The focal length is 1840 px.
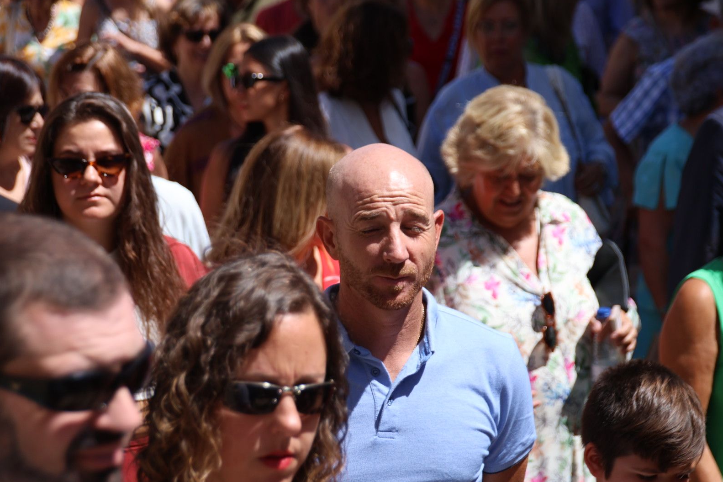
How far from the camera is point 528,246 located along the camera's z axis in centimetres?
726

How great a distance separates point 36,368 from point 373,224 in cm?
282

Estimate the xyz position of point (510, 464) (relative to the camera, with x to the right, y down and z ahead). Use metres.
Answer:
(0.44, 0.66, 5.44)

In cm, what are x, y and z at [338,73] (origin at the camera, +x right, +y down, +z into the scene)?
(-13, -92, 1007)

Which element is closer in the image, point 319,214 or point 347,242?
point 347,242

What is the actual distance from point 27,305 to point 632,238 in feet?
33.0

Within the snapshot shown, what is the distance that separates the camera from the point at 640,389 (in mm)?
5531

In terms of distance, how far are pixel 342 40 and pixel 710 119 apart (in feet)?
8.58

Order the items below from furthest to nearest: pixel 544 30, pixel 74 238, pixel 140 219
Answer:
1. pixel 544 30
2. pixel 140 219
3. pixel 74 238

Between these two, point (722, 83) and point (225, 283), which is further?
point (722, 83)

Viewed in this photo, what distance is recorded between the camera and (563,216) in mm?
7383

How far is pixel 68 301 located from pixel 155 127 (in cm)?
920

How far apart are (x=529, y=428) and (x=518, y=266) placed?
5.16 feet

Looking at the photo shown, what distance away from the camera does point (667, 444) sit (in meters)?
5.33

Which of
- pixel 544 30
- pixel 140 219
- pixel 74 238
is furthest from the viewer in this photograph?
pixel 544 30

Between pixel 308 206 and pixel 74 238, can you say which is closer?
pixel 74 238

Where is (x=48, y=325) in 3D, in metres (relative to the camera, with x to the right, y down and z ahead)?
(-0.43, 0.11, 2.50)

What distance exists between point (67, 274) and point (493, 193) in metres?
4.66

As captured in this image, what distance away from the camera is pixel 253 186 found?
7227 millimetres

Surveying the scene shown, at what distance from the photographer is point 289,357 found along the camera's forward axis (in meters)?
3.85

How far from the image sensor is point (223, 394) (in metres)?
3.81

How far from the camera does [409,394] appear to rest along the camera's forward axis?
5.12 metres

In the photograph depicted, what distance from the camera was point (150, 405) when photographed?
4.02 meters
